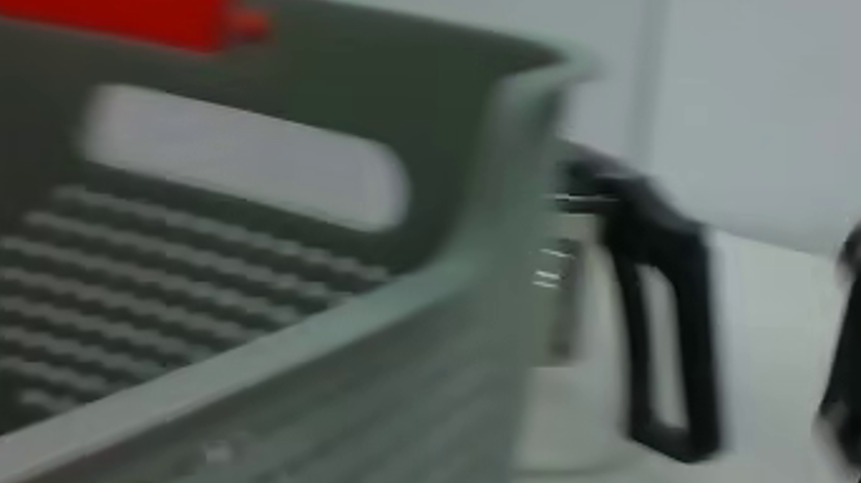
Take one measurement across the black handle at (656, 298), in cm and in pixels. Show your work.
Real span ~ 11.3 cm
Endpoints: (625, 166), (695, 460)
Apparent span = sqrt((695 - 625)**2 + (460 - 166)**2) = 302 px
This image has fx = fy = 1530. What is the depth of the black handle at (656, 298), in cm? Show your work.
Depth = focal length * real span / apparent span = 1530 * 11.3 / 302 = 57.2 cm
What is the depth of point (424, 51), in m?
0.408
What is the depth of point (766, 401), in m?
0.705
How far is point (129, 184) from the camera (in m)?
0.465
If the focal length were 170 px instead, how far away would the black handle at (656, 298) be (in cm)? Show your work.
Depth = focal length * real span / apparent span = 170 * 11.3 / 302 = 6.4 cm
